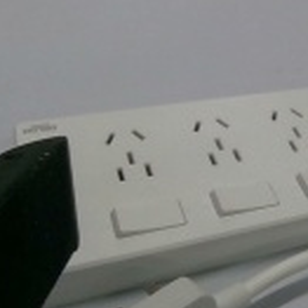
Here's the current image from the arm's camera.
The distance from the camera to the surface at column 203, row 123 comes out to 26.2 cm.
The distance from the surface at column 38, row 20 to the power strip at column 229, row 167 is 19.3 cm.
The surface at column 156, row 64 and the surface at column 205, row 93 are 4.0 cm apart.
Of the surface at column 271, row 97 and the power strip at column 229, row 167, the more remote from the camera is the surface at column 271, row 97.
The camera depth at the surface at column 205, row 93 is 32.0 cm.
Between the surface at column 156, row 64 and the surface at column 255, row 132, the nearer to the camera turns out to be the surface at column 255, row 132.
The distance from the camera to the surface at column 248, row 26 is 37.7 cm.
